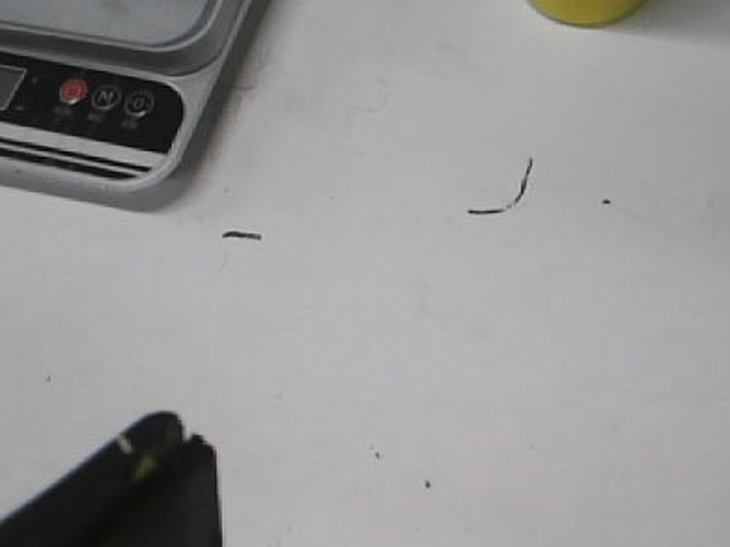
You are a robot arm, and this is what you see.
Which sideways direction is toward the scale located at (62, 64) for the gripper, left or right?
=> left
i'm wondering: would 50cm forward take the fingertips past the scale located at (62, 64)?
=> yes
